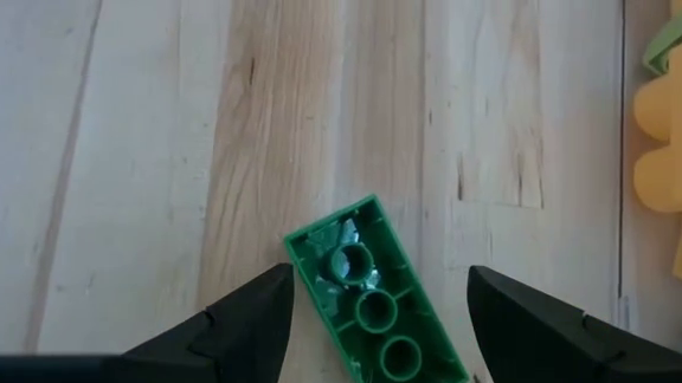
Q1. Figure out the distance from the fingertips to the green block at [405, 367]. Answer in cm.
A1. 3.0 cm

